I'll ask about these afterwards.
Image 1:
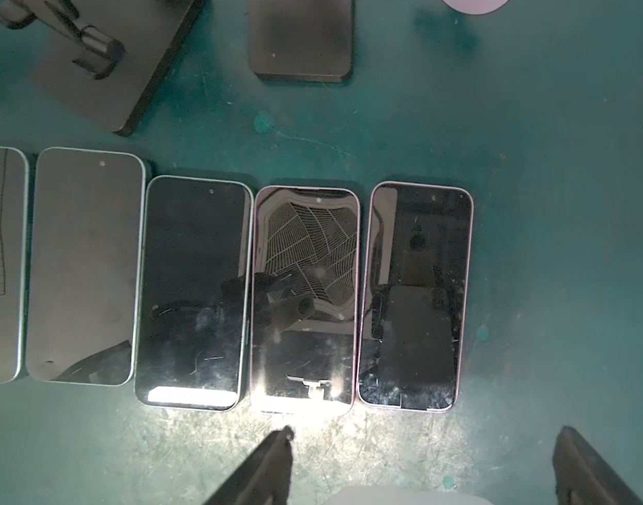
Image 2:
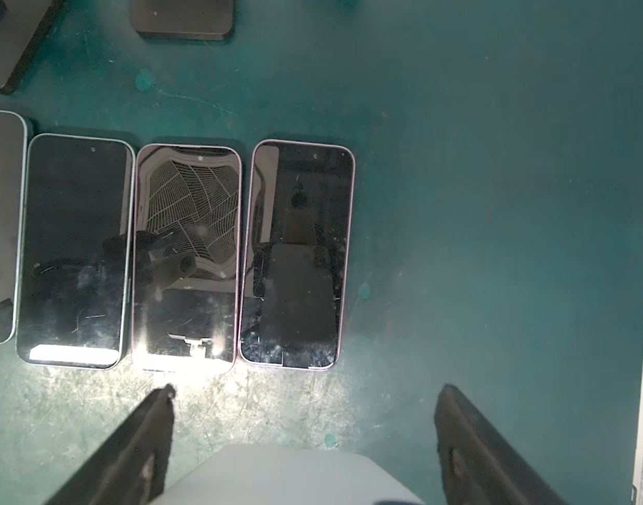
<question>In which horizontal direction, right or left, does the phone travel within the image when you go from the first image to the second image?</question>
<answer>left</answer>
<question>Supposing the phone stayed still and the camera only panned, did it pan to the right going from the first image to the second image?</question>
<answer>yes</answer>
